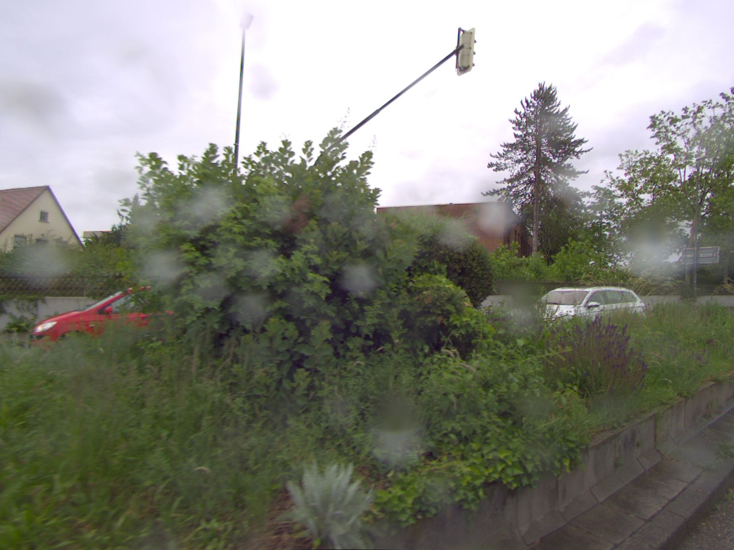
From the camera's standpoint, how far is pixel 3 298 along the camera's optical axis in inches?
514

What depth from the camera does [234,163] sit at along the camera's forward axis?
12.1 ft

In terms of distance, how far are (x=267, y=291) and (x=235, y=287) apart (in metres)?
0.24

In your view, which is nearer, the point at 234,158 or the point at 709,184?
the point at 234,158

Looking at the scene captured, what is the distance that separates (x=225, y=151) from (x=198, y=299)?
159cm

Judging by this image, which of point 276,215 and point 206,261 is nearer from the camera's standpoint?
point 206,261

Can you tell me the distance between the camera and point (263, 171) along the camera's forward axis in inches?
159

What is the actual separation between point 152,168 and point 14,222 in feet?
149

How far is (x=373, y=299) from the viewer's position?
3.53 m

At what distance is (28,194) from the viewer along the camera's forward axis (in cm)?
3976

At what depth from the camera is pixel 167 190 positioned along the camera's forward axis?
3548 millimetres

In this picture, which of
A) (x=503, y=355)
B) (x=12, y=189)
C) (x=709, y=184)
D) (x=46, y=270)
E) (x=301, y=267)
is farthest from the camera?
(x=12, y=189)

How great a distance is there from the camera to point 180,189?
11.0 ft

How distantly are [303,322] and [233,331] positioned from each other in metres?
0.50

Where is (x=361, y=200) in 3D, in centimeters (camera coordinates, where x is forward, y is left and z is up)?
(373, 5, 59)

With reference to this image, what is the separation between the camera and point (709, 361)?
5.34m

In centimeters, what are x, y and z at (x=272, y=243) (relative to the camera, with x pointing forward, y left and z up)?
(347, 74, 23)

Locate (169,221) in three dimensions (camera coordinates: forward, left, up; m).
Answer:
(3.47, 1.55, 0.40)

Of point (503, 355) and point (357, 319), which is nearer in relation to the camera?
point (357, 319)

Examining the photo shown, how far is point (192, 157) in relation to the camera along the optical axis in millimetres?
3690

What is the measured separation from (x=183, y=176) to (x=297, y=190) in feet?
2.95

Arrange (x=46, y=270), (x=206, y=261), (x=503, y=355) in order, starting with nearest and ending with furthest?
(x=206, y=261) < (x=503, y=355) < (x=46, y=270)

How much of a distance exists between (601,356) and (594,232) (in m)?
42.7
